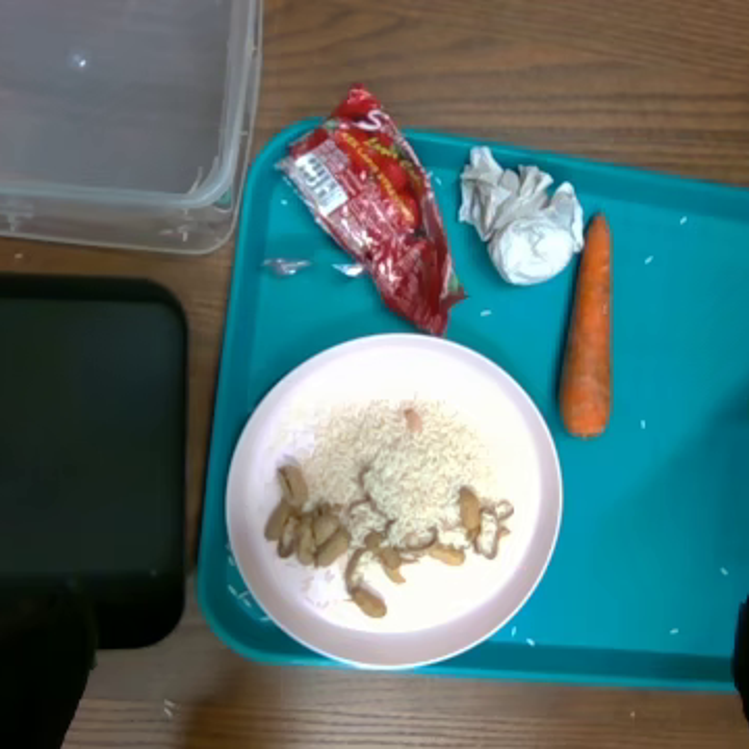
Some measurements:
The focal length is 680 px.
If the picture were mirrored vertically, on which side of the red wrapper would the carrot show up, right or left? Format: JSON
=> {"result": "right"}
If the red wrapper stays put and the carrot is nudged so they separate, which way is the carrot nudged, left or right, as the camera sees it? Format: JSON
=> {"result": "right"}
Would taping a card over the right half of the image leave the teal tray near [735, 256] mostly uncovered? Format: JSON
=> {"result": "no"}
